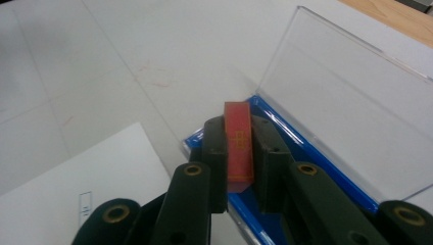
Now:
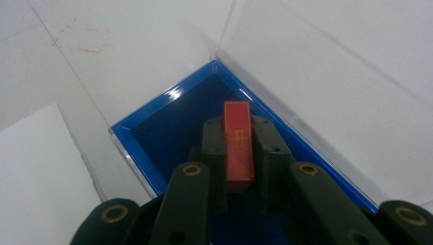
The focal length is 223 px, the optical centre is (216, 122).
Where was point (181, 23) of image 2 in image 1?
[227, 66]
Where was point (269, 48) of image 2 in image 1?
[294, 86]
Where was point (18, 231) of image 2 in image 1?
hidden
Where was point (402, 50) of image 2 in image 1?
[400, 89]
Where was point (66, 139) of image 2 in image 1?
[148, 148]
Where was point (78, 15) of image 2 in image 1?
[150, 59]
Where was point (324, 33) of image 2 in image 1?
[337, 75]
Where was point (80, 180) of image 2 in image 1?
[160, 176]
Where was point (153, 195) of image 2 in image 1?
hidden
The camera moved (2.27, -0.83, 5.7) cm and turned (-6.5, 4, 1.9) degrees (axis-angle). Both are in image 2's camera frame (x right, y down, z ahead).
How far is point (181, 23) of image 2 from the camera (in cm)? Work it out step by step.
Match in image 1: (227, 66)
Lens distortion: small
Without the rotation = (227, 66) rotated by (6.5, -4, -1.9) degrees = (209, 38)
Parallax in x = 209 - 181 = 28 px
Pixels from centre = 209 - 216 = -7 px
Depth = (focal length × move right - pixels from centre × move ahead) / parallax = (223 × 2.27 - (-7) × 5.7) / 28 = (506.21 - (-39.9)) / 28 = 546.11 / 28 = 19.5 cm
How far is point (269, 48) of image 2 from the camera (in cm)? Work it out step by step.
Match in image 1: (294, 86)
Lens distortion: small
Without the rotation = (294, 86) rotated by (6.5, -4, -1.9) degrees = (277, 58)
Parallax in y = 58 - 48 = 10 px
Pixels from centre = 58 - 122 = -64 px
Depth = (focal length × move down - pixels from centre × move ahead) / parallax = (223 × (-0.83) - (-64) × 5.7) / 10 = (-185.09 - (-364.8)) / 10 = 179.71 / 10 = 18.0 cm
